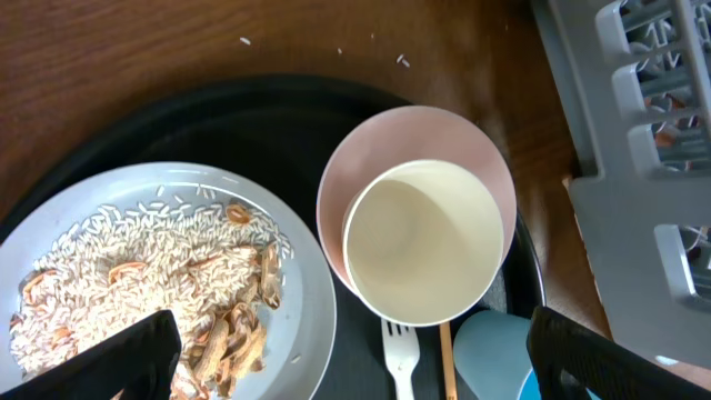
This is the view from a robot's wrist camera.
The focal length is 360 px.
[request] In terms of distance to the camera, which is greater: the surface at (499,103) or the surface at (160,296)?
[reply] the surface at (499,103)
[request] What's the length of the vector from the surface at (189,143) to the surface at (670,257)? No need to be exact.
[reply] approximately 333 millimetres
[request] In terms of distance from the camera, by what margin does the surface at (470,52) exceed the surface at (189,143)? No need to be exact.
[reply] approximately 55 millimetres
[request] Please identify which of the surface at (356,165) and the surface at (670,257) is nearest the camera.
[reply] the surface at (356,165)
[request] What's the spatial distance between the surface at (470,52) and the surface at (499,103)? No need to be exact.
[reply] approximately 46 millimetres
